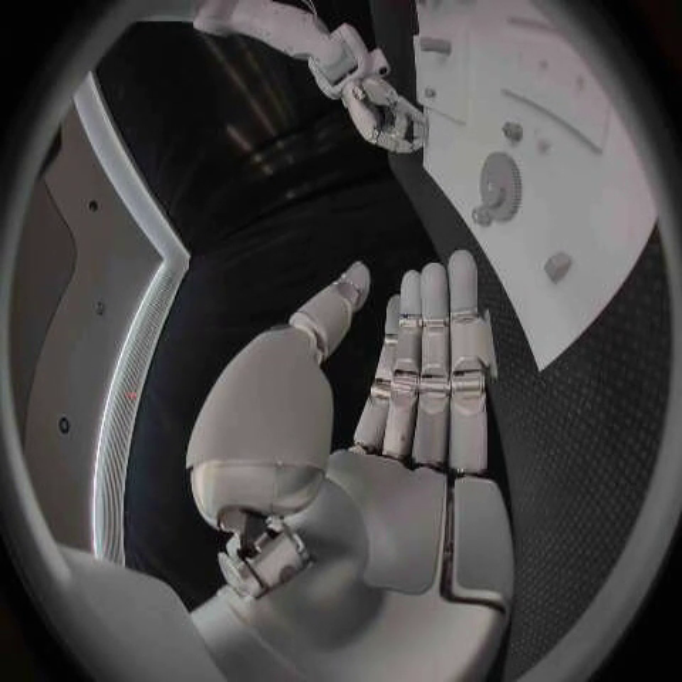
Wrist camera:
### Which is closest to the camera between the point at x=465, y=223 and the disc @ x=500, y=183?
disc @ x=500, y=183

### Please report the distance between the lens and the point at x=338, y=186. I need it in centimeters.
134.6

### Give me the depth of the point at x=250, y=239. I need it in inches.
51.4

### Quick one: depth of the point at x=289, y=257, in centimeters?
108.6

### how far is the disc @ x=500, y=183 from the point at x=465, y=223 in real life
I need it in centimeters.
12.8

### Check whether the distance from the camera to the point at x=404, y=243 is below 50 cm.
no

